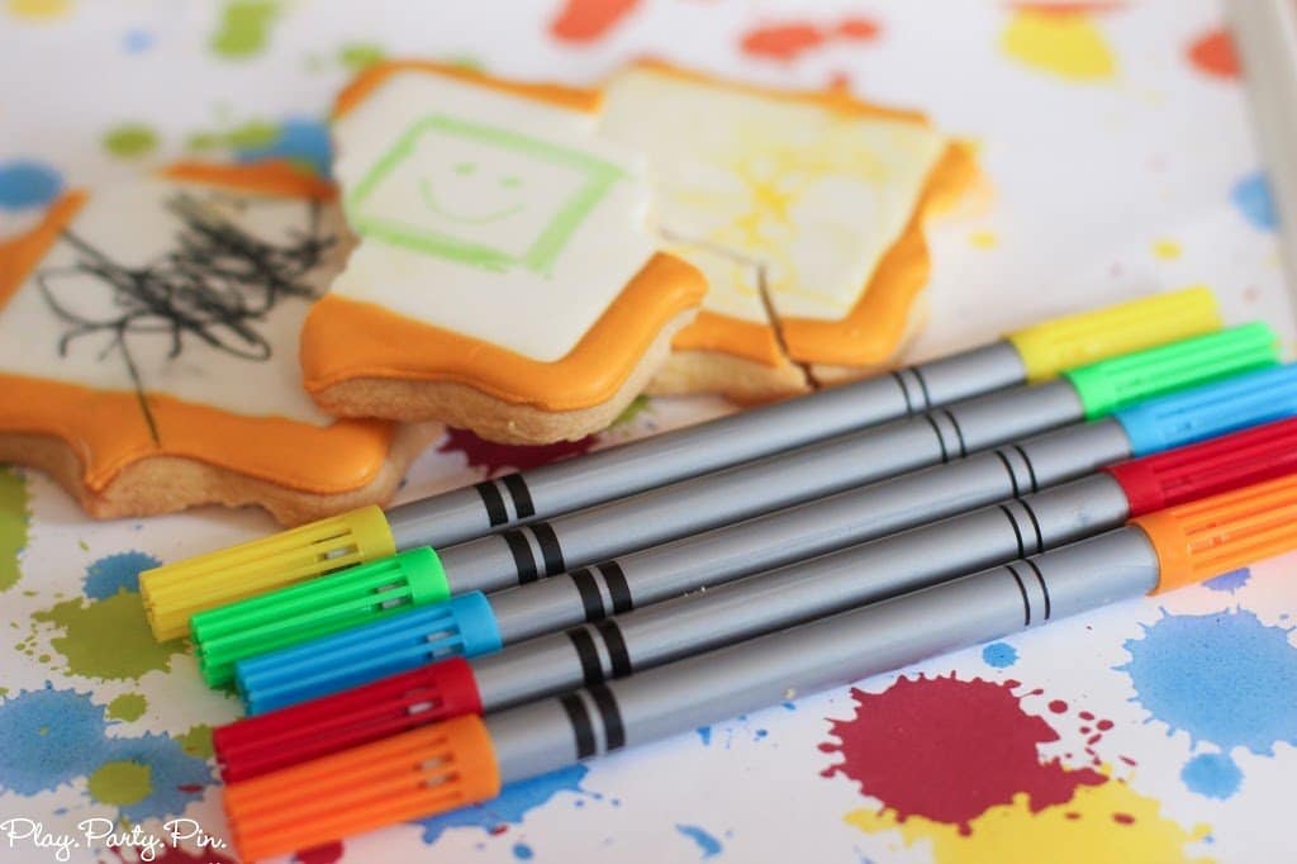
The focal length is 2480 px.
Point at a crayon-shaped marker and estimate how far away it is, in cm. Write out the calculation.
Pixel: (661, 460)
Edge pixels: (148, 599), (1214, 304)
Span in the image = √((1214 - 148)² + (599 - 304)²) = 1106 px
Physical span ≈ 14.6 cm
Depth = focal length · physical span / span in the image = 2480 · 14.6 / 1106 = 32.7 cm
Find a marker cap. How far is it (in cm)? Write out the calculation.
Pixel: (365, 789)
Edge pixels: (229, 827), (494, 753)
Span in the image = √((494 - 229)² + (827 - 753)²) = 275 px
Physical span ≈ 3.2 cm
Depth = focal length · physical span / span in the image = 2480 · 3.2 / 275 = 28.9 cm
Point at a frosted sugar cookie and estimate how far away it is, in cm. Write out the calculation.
Pixel: (489, 261)
Edge pixels: (369, 70), (598, 428)
Span in the image = √((598 - 369)² + (428 - 70)²) = 425 px
Physical span ≈ 5.7 cm
Depth = focal length · physical span / span in the image = 2480 · 5.7 / 425 = 33.3 cm
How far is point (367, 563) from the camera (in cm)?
31.4
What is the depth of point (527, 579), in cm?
31.5
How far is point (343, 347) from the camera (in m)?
0.325
